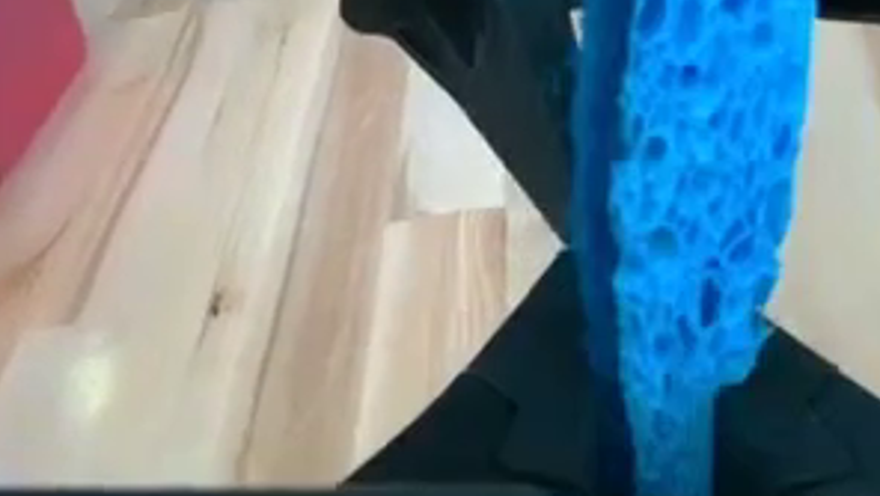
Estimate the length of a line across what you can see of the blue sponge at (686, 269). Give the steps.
True span ≈ 1.6 cm
Endpoints: (581, 257), (773, 280)
Span in pixels = √((773 − 581)² + (280 − 257)²) = 193 px
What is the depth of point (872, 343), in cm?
26.5
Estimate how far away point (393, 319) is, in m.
0.306
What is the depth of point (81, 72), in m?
0.469
